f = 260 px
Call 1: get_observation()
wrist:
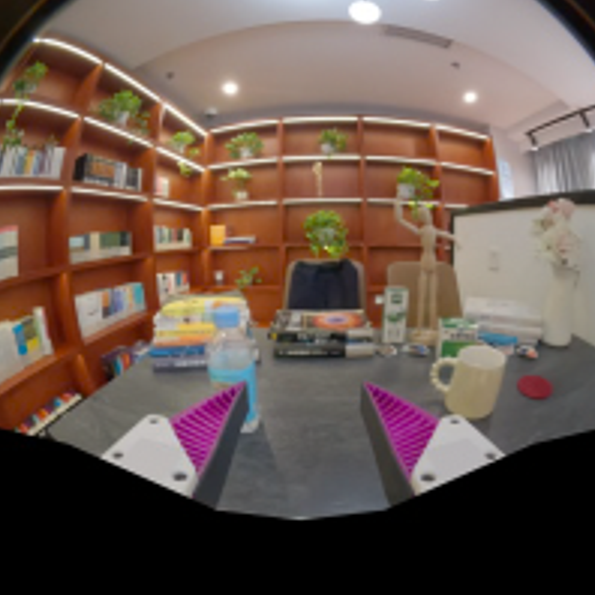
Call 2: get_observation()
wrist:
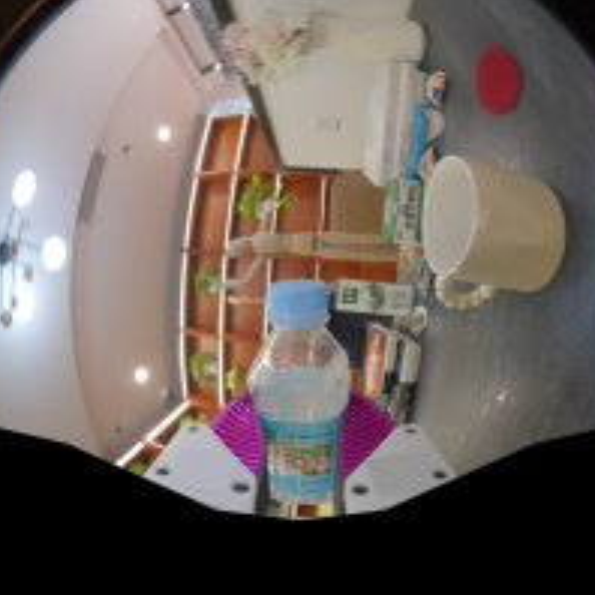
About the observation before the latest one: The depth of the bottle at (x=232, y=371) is 29.1 centimeters.
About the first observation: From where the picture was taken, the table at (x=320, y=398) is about 39.3 centimeters away.
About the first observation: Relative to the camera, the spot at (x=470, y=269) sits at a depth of 114.7 centimeters.
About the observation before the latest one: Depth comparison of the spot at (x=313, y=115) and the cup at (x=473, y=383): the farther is the spot at (x=313, y=115).
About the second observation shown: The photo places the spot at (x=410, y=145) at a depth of 34.0 centimeters.
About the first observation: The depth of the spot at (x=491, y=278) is 95.2 centimeters.
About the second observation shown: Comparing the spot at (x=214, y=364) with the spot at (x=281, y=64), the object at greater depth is the spot at (x=214, y=364).
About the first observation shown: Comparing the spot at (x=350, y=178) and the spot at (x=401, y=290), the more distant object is the spot at (x=350, y=178).
